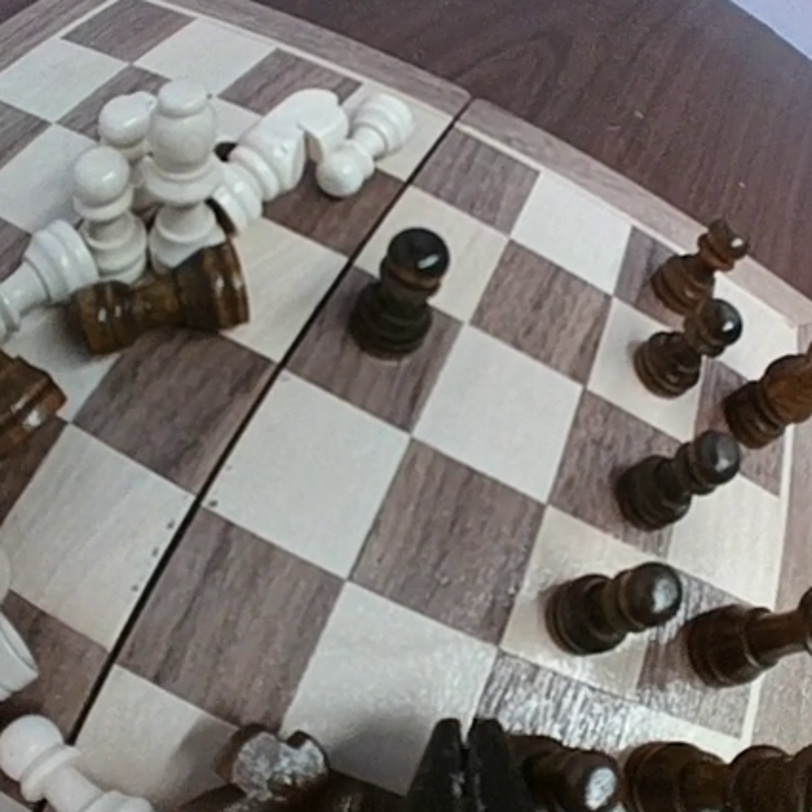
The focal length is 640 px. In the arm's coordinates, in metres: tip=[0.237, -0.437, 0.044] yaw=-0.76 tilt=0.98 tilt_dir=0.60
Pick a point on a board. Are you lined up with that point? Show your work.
Board: at (264, 524)
Going straight down, the gripper lands at: (456, 747)
Error right in the picture ≈ -0.035 m
Error up in the picture ≈ 0.036 m
Picture right, in the arm's axes = (cos(yaw), sin(yaw)) = (cos(-0.76), sin(-0.76)) = (0.725, -0.689)
Picture up, in the arm's axes = (-sin(yaw), cos(yaw)) = (0.689, 0.725)
Move = error right × picture right + error up × picture up = -0.035 × (0.725, -0.689) + 0.036 × (0.689, 0.725) = (-0.001, 0.050) m
Target = tip + move = (0.237, -0.437) + (-0.001, 0.050) = (0.236, -0.387) m
Length of the move = √((-0.001)² + 0.050²) = 0.050 m
Lined up (within 0.02 m)? 0.050 ≥ 0.02, so no
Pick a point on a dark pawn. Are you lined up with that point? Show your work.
Dark pawn: at (392, 314)
Going straight down, the gripper lands at: (456, 747)
Error right in the picture ≈ -0.018 m
Error up in the picture ≈ 0.075 m
Picture right, in the arm's axes = (cos(yaw), sin(yaw)) = (cos(-0.76), sin(-0.76)) = (0.725, -0.689)
Picture up, in the arm's axes = (-sin(yaw), cos(yaw)) = (0.689, 0.725)
Move = error right × picture right + error up × picture up = -0.018 × (0.725, -0.689) + 0.075 × (0.689, 0.725) = (0.039, 0.067) m
Target = tip + move = (0.237, -0.437) + (0.039, 0.067) = (0.276, -0.370) m
Length of the move = √(0.039² + 0.067²) = 0.078 m
Lined up (within 0.02 m)? 0.078 ≥ 0.02, so no
